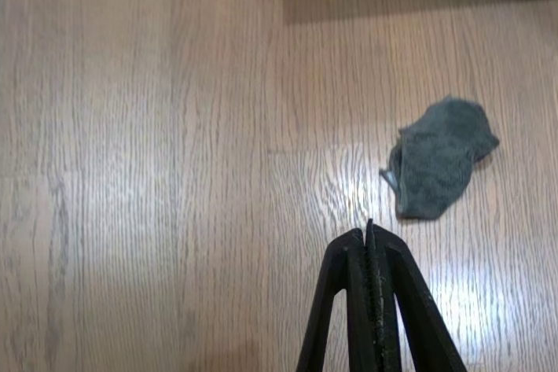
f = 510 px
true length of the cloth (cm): 16.3
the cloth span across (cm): 10.5
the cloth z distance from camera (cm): 60.8
